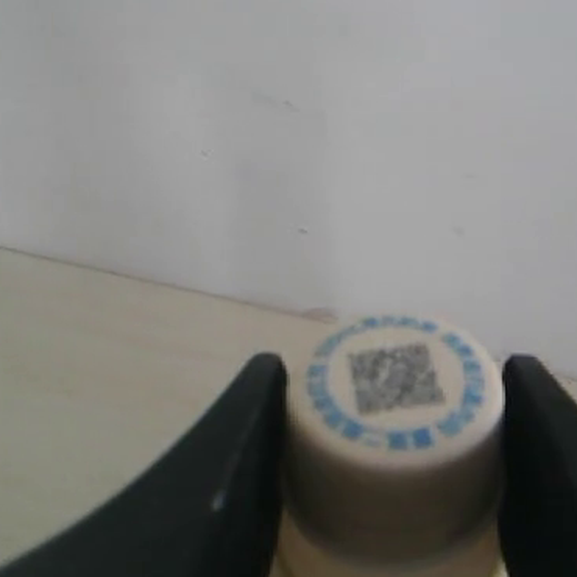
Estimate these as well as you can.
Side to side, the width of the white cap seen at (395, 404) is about 26 millimeters.
